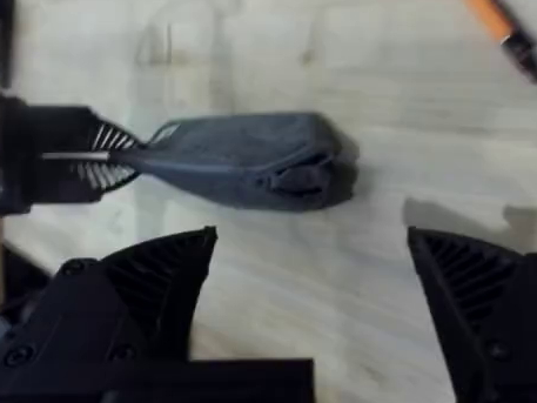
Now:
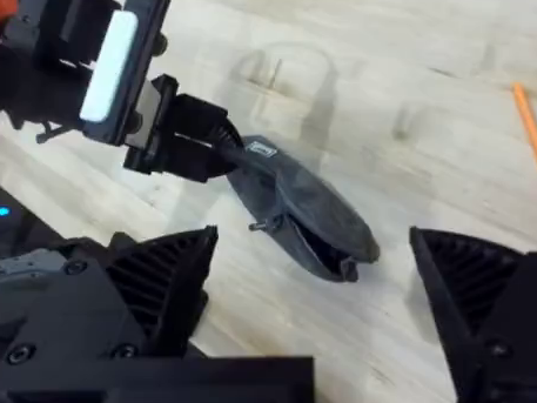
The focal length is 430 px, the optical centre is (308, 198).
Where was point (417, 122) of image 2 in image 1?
[319, 34]
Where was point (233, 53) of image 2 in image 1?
[131, 40]
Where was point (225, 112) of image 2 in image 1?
[83, 109]
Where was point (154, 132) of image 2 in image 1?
out of view
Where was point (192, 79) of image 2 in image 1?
[106, 88]
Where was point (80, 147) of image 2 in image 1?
hidden
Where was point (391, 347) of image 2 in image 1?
[374, 332]
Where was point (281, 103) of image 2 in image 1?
[185, 76]
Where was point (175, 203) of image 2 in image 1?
[136, 224]
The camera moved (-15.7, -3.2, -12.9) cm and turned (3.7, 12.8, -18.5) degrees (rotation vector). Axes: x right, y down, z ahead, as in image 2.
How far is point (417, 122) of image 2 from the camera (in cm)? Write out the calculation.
Same point in image 1: (319, 34)
Lens distortion: small
Corrected for the turn = (319, 34) rotated by (-3.7, -12.8, 18.5) degrees = (271, 60)
Shift in x = 271 - 417 = -146 px
Pixels from centre = 271 - 308 = -37 px
Depth = (focal length × move right - pixels from centre × move ahead) / shift = (430 × (-15.7) - (-37) × (-12.9)) / (-146) = (-6751 - 477.3) / (-146) = -7228.3 / (-146) = 49.5 cm
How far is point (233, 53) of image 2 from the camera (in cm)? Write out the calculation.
Same point in image 1: (131, 40)
Lens distortion: small
Corrected for the turn = (131, 40) rotated by (-3.7, -12.8, 18.5) degrees = (78, -13)
Shift in x = 78 - 233 = -155 px
Pixels from centre = 78 - 308 = -230 px
Depth = (focal length × move right - pixels from centre × move ahead) / shift = (430 × (-15.7) - (-230) × (-12.9)) / (-155) = (-6751 - 2967) / (-155) = -9718 / (-155) = 62.7 cm
